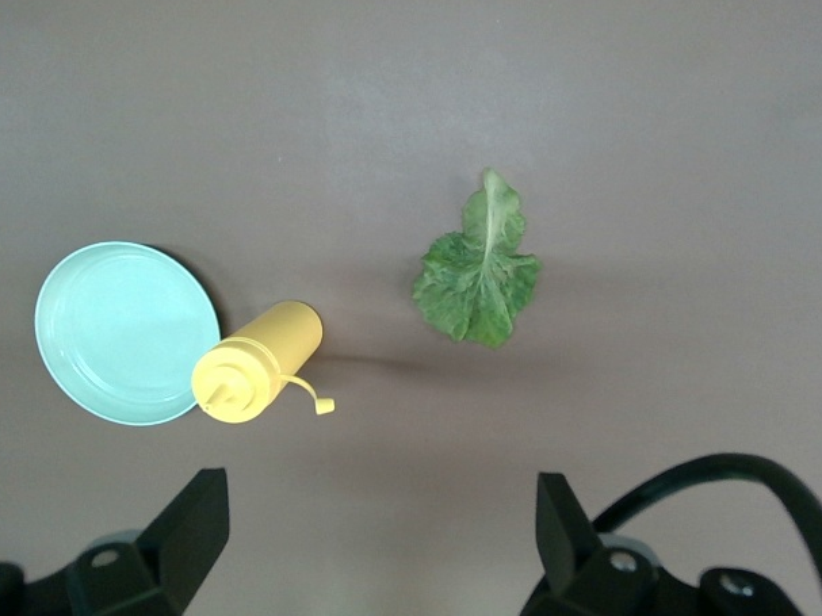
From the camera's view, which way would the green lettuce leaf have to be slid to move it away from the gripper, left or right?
right
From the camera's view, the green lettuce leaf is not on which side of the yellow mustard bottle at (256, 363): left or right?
left
